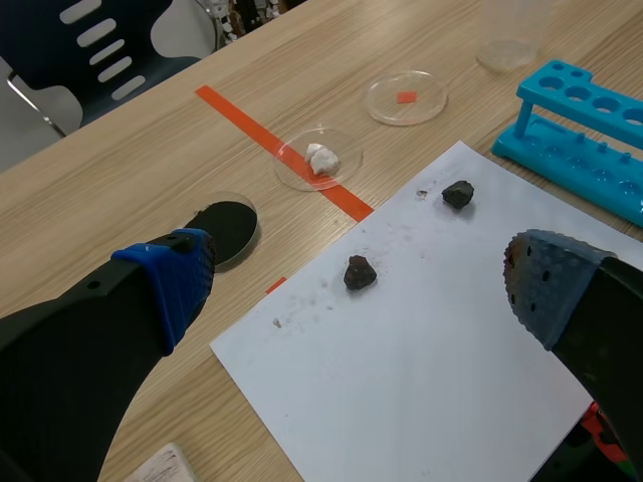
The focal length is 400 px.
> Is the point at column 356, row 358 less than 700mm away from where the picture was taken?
yes
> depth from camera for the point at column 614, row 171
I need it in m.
0.33m
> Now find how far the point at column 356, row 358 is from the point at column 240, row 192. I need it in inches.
8in
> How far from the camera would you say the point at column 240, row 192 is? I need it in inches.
16in
